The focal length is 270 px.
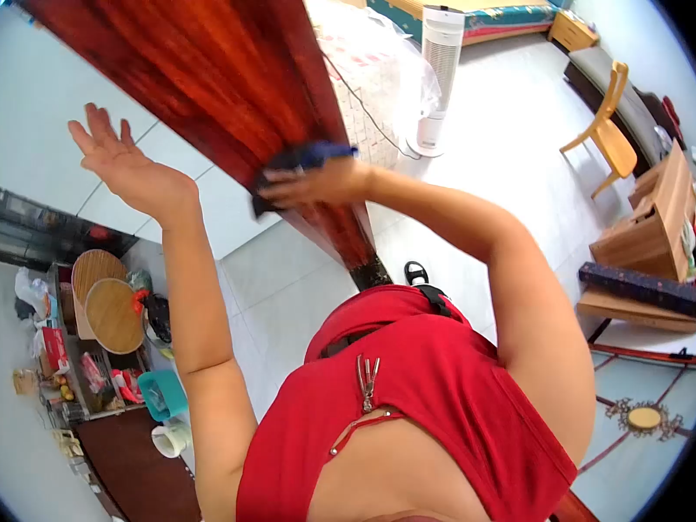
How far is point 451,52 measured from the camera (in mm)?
756

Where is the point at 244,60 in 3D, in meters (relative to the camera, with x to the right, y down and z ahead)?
(-0.094, -0.190, 0.187)

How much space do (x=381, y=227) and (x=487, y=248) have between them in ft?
3.845

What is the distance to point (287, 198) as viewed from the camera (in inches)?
16.41

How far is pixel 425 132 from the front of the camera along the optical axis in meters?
1.409

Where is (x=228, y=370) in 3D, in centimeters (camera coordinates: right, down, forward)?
(-16.0, 15.2, 31.8)

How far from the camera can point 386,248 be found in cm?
147.3

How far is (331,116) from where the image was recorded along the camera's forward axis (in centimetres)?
33.4

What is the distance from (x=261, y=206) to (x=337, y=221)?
1.228ft

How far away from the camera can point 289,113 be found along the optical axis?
0.950 feet

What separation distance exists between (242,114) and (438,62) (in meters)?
0.985

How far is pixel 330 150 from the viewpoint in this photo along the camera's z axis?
0.347m

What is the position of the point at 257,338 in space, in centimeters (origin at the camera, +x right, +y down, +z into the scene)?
(-51.1, 44.8, 142.9)

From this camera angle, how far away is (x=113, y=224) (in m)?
0.818

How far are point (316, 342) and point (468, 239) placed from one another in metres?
0.296

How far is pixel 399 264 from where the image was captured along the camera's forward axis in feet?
4.799
